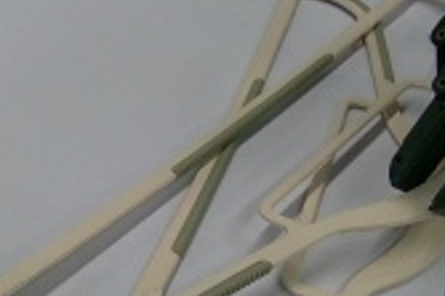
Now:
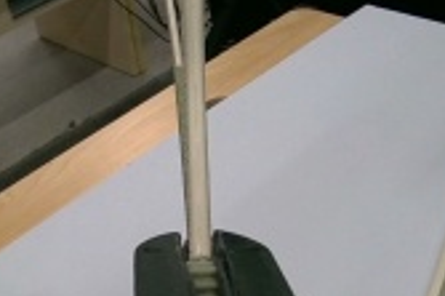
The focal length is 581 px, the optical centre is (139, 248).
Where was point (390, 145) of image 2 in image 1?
[174, 15]
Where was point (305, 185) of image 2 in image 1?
[61, 57]
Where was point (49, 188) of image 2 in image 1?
out of view
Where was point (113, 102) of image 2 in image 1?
out of view
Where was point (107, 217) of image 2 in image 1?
out of view
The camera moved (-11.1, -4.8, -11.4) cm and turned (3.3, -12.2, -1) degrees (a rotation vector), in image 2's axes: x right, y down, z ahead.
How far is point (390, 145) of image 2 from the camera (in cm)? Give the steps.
In image 1: (174, 15)
Lens distortion: small
With the camera's turn undone = (174, 15) rotated by (-3.3, 12.2, 1) degrees = (304, 47)
Shift in y = 47 - 145 = -98 px
Pixels from centre = 47 - 248 = -201 px
Depth = (focal length × move down - pixels from centre × move ahead) / shift = (581 × (-4.8) - (-201) × (-11.4)) / (-98) = (-2788.8 - 2291.4) / (-98) = -5080.2 / (-98) = 51.8 cm
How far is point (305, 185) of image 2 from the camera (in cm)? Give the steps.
In image 1: (61, 57)
Lens distortion: small
With the camera's turn undone = (61, 57) rotated by (-3.3, 12.2, 1) degrees = (189, 94)
Shift in x = 189 - 305 = -116 px
Pixels from centre = 189 - 139 = 50 px
Depth = (focal length × move right - pixels from centre × move ahead) / shift = (581 × (-11.1) - 50 × (-11.4)) / (-116) = (-6449.1 - (-570)) / (-116) = -5879.1 / (-116) = 50.7 cm
